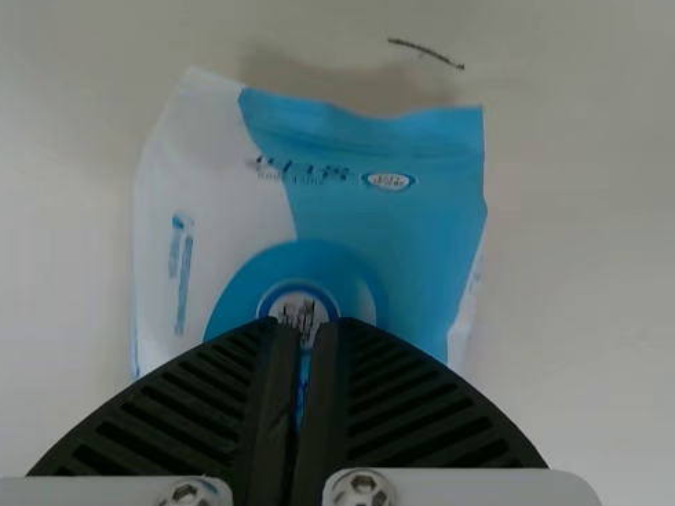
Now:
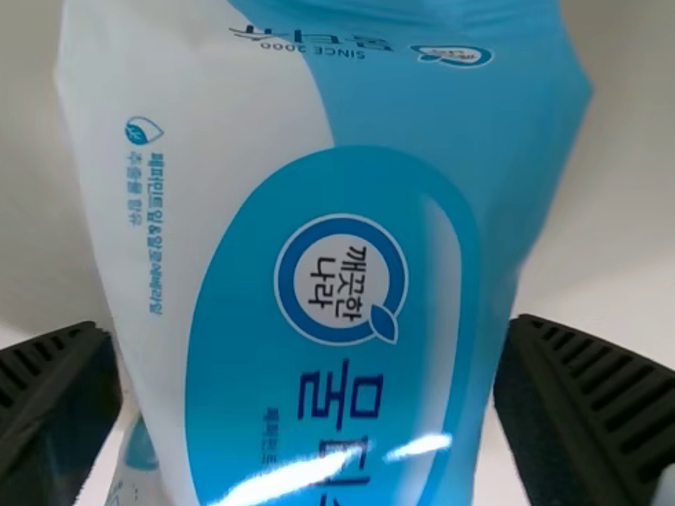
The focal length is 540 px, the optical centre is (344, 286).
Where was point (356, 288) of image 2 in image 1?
moved
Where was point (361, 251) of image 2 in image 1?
moved
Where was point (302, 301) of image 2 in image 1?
moved
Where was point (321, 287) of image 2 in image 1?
moved
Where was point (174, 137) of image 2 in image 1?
moved
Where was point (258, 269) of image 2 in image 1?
moved
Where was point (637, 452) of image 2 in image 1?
on the gripper
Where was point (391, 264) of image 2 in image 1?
moved
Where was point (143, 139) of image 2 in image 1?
moved
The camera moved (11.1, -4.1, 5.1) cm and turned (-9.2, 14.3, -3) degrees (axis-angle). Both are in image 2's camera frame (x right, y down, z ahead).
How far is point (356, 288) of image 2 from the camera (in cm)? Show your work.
In image 1: it moved, so can't triangulate
Depth by eye: about 8.8 cm
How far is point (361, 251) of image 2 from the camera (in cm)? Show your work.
In image 1: it moved, so can't triangulate
Depth by eye: about 8.7 cm
